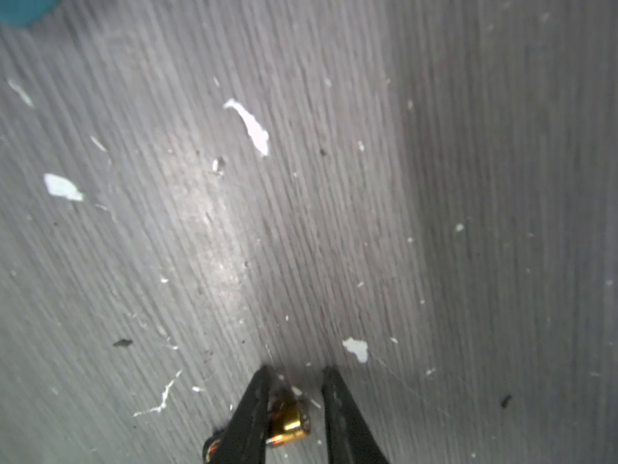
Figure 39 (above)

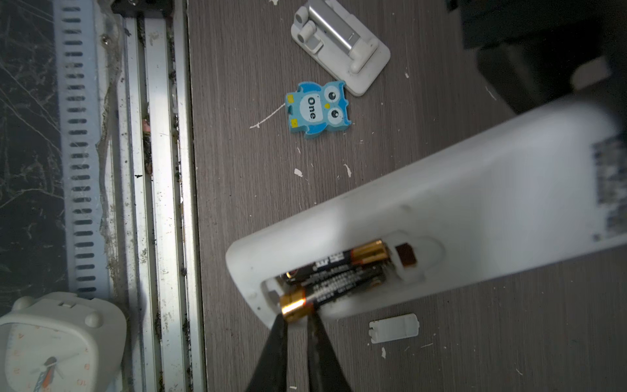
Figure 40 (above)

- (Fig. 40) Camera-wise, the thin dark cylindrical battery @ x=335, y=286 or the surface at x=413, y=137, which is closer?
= thin dark cylindrical battery @ x=335, y=286
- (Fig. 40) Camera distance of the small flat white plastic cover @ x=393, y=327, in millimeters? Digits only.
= 269
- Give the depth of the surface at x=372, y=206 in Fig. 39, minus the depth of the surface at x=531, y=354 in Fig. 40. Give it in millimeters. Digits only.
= -213
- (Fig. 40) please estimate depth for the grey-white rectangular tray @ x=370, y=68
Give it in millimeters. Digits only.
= 254
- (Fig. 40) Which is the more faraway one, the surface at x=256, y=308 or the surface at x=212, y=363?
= surface at x=212, y=363
